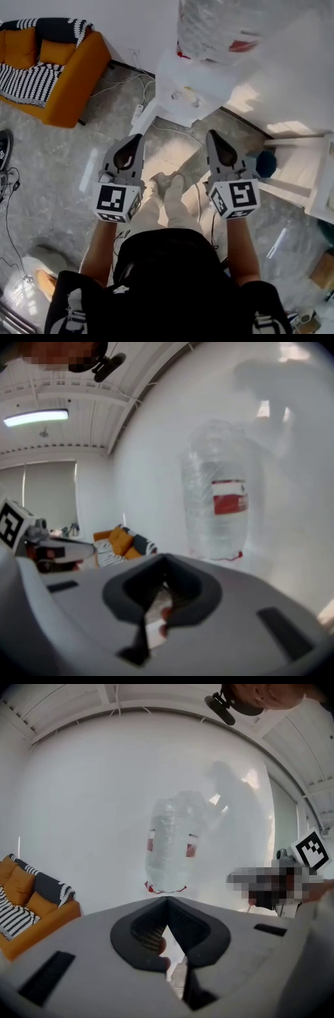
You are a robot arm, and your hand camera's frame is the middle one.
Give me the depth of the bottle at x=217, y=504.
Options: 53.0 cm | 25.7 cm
25.7 cm
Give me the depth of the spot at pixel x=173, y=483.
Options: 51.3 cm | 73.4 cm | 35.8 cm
73.4 cm
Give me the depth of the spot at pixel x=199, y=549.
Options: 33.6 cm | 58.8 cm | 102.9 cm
33.6 cm
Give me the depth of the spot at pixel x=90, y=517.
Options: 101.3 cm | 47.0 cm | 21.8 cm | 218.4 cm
218.4 cm
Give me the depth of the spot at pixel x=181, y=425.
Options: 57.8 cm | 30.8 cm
57.8 cm
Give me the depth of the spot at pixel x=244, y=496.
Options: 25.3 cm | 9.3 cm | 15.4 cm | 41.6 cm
25.3 cm
